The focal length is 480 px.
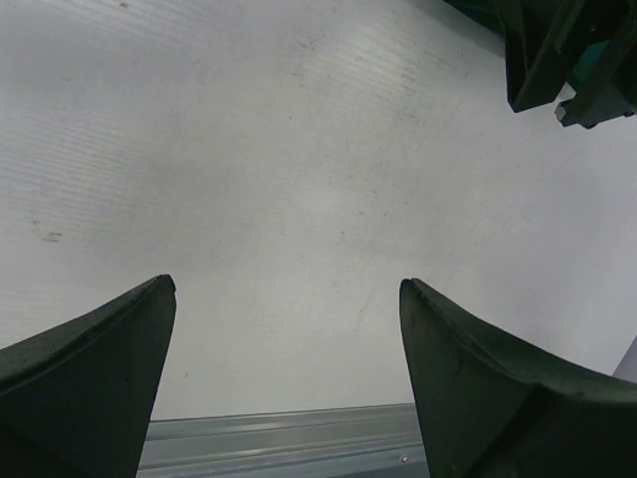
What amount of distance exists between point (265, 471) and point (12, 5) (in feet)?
1.328

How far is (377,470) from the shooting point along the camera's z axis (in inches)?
21.27

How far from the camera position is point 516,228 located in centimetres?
47.3

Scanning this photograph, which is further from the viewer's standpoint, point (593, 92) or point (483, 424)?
point (593, 92)

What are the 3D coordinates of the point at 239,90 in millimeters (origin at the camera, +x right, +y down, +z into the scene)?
(-46, -87, 280)

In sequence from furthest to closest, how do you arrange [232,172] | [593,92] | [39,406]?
[232,172]
[593,92]
[39,406]

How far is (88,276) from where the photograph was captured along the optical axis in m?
0.282

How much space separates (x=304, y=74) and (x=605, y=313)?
0.576 m

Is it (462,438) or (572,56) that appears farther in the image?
(572,56)

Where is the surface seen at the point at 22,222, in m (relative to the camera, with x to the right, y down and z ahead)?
(-0.159, -0.009, 0.252)

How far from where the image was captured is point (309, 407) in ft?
1.427

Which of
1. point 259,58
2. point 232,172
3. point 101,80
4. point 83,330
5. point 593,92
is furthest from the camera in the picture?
point 232,172

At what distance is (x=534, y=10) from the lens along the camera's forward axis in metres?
0.237

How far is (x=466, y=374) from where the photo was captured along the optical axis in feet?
0.295

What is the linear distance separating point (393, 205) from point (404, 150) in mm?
44

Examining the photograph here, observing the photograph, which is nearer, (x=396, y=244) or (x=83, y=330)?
(x=83, y=330)

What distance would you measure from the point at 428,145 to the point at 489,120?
0.210 feet

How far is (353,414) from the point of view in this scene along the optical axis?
47.4 centimetres

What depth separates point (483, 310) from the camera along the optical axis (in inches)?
19.93

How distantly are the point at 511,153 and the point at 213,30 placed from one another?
28.2 centimetres

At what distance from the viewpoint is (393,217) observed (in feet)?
1.266

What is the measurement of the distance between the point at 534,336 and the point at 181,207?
47.3 cm

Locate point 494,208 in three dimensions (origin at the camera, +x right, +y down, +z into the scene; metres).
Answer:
(0.161, -0.028, 0.444)
